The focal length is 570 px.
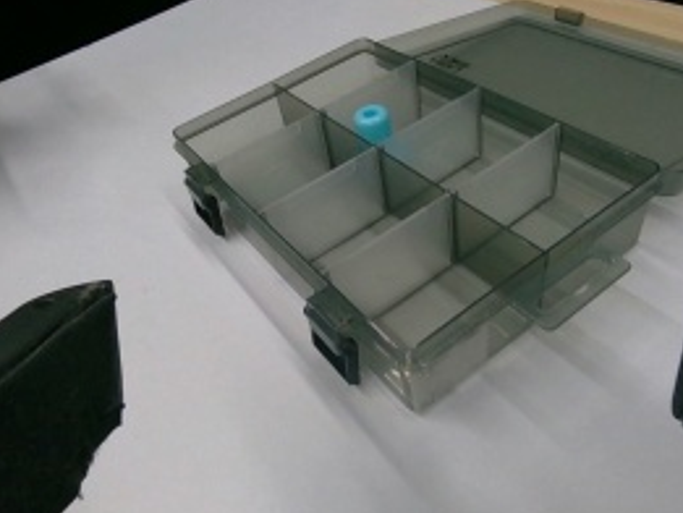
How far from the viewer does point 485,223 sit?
0.216 meters

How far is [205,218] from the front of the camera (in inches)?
11.77

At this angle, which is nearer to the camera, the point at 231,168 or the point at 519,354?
the point at 519,354

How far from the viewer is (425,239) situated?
23.2 cm

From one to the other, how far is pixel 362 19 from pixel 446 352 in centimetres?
35.5

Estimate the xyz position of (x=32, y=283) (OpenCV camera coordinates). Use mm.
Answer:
(-165, 15, 303)

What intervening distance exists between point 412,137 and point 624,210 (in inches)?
3.92

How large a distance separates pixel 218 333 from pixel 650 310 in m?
0.178

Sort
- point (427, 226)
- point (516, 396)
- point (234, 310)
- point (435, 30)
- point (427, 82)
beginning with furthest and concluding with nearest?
point (435, 30) → point (427, 82) → point (234, 310) → point (427, 226) → point (516, 396)

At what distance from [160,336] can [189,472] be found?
71mm

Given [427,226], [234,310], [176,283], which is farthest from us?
[176,283]

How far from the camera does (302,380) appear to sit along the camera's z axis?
8.94 inches

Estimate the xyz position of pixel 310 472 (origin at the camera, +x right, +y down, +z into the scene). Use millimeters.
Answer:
(-11, 76, 200)

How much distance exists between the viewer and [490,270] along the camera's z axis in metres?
0.232

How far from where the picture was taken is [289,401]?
22.1 centimetres

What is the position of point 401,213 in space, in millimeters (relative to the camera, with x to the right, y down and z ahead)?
(29, -21, 272)

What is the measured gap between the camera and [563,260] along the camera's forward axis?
198 millimetres

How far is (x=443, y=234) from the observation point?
23.8cm

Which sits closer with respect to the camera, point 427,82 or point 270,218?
point 270,218

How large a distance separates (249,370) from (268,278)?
5.1 centimetres

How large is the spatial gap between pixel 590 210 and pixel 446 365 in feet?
0.375

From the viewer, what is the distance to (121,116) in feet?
1.377
